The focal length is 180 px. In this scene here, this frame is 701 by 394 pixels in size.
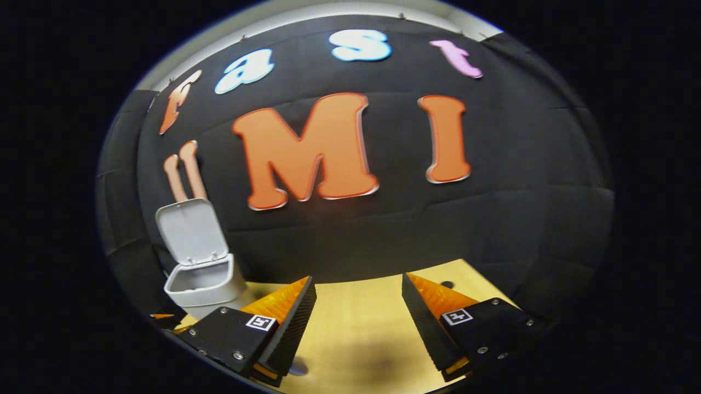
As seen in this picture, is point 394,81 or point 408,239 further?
point 408,239

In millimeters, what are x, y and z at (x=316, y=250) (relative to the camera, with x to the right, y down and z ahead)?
(-110, 174, 516)

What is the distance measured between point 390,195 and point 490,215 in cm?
45.0

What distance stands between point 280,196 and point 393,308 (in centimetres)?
50.9

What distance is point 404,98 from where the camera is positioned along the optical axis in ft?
1.255

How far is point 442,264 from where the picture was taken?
0.600m

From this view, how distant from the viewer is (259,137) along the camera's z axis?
0.369m

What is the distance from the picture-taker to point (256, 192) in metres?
0.419

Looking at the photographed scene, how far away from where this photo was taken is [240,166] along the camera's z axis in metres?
0.394

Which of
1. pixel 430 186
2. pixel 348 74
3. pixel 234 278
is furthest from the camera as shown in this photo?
pixel 430 186

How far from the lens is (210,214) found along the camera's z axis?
0.343 meters

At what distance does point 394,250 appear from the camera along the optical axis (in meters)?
0.540

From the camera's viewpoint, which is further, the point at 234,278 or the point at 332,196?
the point at 332,196

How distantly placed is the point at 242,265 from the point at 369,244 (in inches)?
19.20

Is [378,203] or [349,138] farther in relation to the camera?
[378,203]

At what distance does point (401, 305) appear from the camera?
0.452 metres

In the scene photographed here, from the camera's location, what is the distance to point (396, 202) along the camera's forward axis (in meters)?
0.475

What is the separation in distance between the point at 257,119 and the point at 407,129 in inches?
15.50

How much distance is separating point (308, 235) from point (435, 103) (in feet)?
1.895

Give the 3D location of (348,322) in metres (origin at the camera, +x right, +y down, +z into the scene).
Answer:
(-0.011, 0.415, 0.412)

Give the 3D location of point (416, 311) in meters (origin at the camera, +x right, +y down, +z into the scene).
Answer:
(0.047, 0.090, 0.096)

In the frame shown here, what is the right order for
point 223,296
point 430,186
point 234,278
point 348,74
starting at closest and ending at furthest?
point 223,296
point 234,278
point 348,74
point 430,186

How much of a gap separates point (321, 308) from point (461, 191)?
635mm
